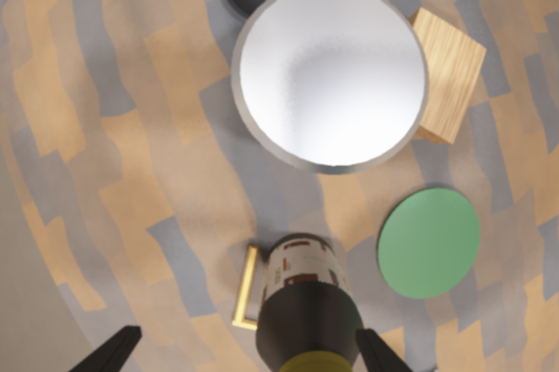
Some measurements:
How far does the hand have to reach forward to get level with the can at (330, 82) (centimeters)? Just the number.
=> 1.6
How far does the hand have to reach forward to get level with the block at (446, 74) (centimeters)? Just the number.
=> 9.3
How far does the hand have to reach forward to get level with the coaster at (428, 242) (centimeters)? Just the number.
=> 12.1
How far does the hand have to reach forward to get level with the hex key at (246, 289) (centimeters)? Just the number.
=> 12.3
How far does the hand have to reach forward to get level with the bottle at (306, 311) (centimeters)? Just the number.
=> 2.5
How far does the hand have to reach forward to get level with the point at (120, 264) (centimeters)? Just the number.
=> 13.2
